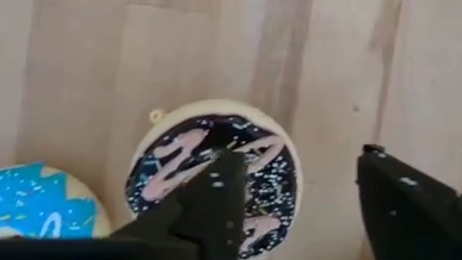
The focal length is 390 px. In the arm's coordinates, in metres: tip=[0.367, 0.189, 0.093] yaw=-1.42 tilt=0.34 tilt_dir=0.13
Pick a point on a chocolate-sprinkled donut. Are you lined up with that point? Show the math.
Chocolate-sprinkled donut: at (271, 190)
Going straight down, the gripper lands at: (286, 130)
Offset right in the picture ≈ -0.007 m
Offset up in the picture ≈ -0.026 m
Picture right, in the arm's axes = (cos(yaw), sin(yaw)) = (cos(-1.42), sin(-1.42)) = (0.150, -0.989)
Picture up, in the arm's axes = (-sin(yaw), cos(yaw)) = (0.989, 0.150)
Move = offset right * picture right + offset up * picture up = -0.007 * (0.150, -0.989) + (-0.026) * (0.989, 0.150) = (-0.027, 0.003) m
Target = tip + move = (0.367, 0.189) + (-0.027, 0.003) = (0.340, 0.192) m
Length of the move = sqrt((-0.027)^2 + 0.003^2) = 0.027 m
Lined up (within 0.02 m)? 0.027 >= 0.02, so no
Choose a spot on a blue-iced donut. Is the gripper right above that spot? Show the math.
Blue-iced donut: at (18, 205)
Going straight down, the gripper lands at: (286, 130)
Offset right in the picture ≈ -0.119 m
Offset up in the picture ≈ -0.031 m
Picture right, in the arm's axes = (cos(yaw), sin(yaw)) = (cos(-1.42), sin(-1.42)) = (0.150, -0.989)
Picture up, in the arm's axes = (-sin(yaw), cos(yaw)) = (0.989, 0.150)
Move = offset right * picture right + offset up * picture up = -0.119 * (0.150, -0.989) + (-0.031) * (0.989, 0.150) = (-0.049, 0.113) m
Target = tip + move = (0.367, 0.189) + (-0.049, 0.113) = (0.318, 0.302) m
Length of the move = sqrt((-0.049)^2 + 0.113^2) = 0.123 m
Lined up (within 0.02 m)? 0.123 >= 0.02, so no
